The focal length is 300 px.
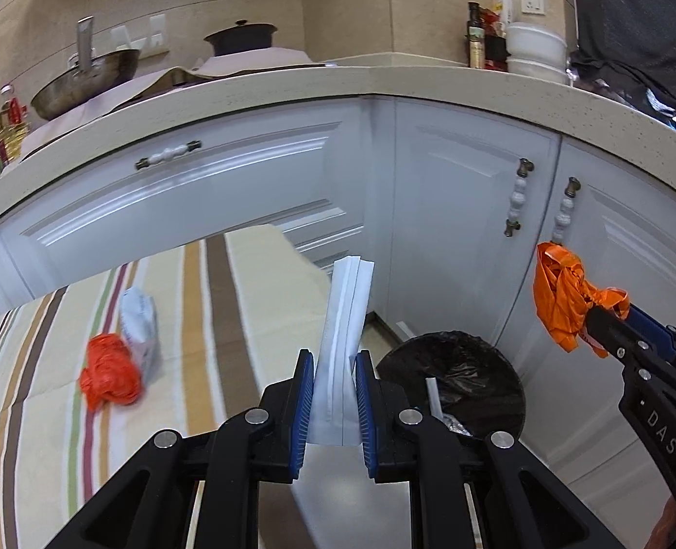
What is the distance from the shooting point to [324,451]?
0.163 m

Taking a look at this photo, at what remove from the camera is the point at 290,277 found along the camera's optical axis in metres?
0.311

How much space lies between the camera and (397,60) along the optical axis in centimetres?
57.9

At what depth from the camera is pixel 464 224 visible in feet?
1.599

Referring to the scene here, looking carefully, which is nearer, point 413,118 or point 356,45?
point 413,118

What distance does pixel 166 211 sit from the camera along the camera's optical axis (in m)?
0.465

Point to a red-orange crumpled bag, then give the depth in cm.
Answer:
[111, 378], 16.3 cm

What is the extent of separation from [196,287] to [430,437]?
0.992 feet

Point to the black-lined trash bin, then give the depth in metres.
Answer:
(456, 376), 0.516 metres

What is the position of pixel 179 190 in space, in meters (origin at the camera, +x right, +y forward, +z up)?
(-0.277, 0.460, 0.151)

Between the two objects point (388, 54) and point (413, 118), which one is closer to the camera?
point (413, 118)

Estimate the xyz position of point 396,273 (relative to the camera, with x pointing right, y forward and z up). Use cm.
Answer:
(14.8, 75.0, 0.3)

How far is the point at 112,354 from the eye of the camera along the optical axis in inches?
7.12

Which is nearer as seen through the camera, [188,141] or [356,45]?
[188,141]

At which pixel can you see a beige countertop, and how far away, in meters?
(335, 90), 0.489 meters

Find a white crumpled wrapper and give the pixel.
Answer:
[141,327]

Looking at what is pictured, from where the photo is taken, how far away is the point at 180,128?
1.318ft

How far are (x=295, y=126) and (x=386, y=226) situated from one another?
1.059 feet

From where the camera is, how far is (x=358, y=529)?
12.1cm

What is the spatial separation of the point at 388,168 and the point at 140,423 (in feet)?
2.036

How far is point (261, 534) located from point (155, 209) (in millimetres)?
508

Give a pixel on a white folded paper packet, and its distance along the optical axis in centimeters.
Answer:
(342, 342), 12.3 centimeters
